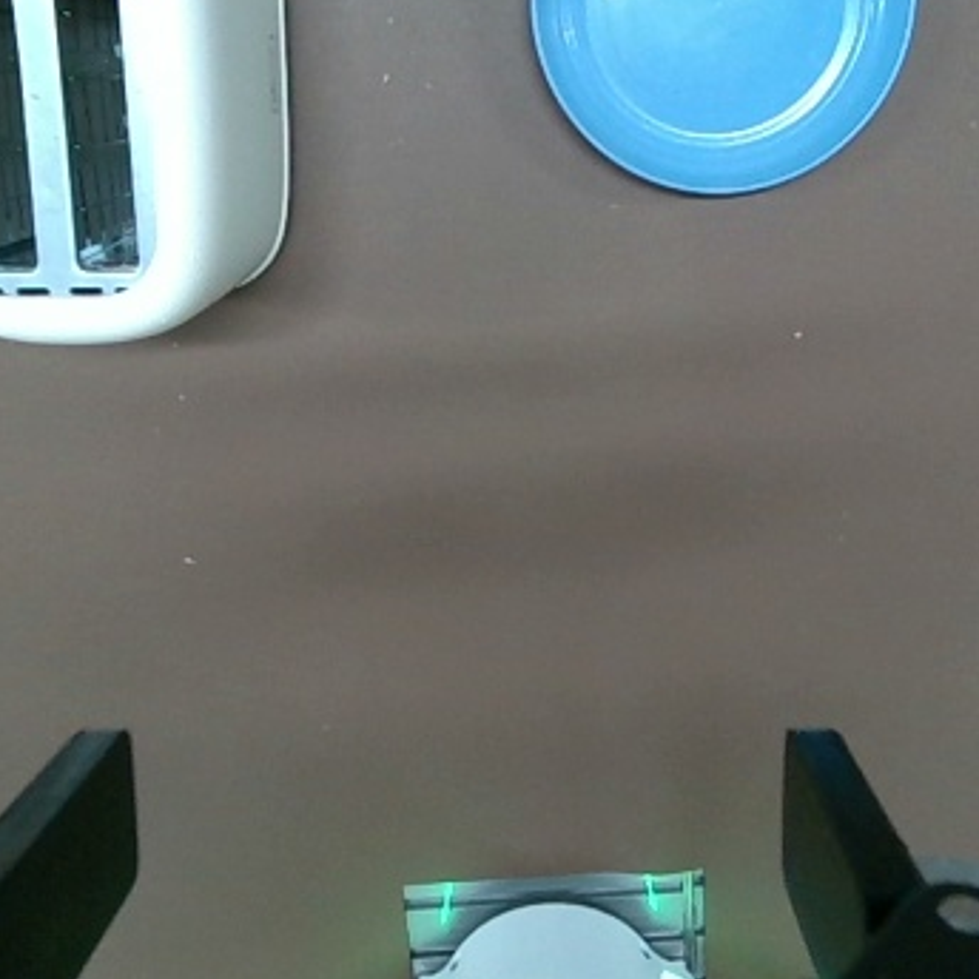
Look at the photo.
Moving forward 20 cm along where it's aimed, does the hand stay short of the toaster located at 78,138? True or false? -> true
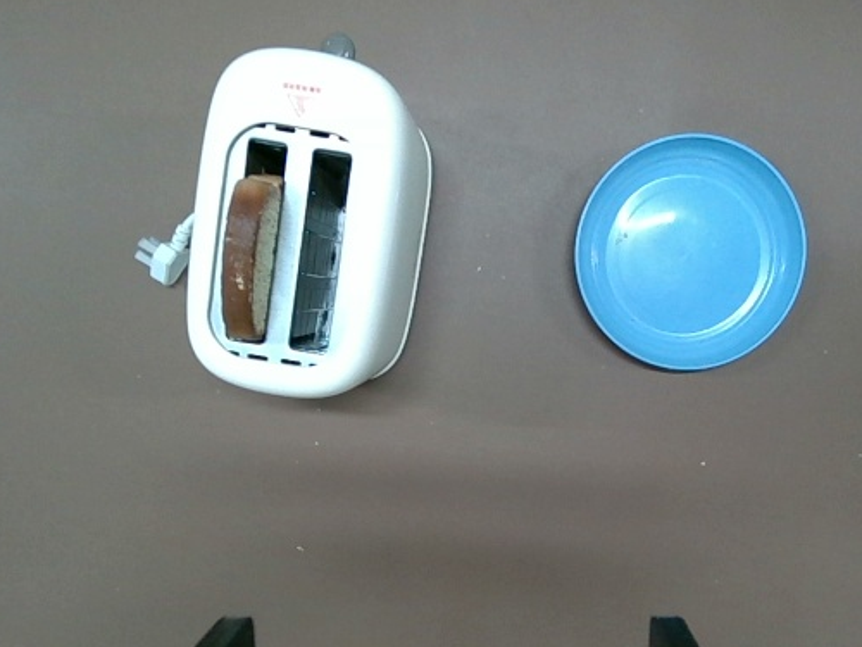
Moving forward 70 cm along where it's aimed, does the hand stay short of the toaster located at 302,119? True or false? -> false
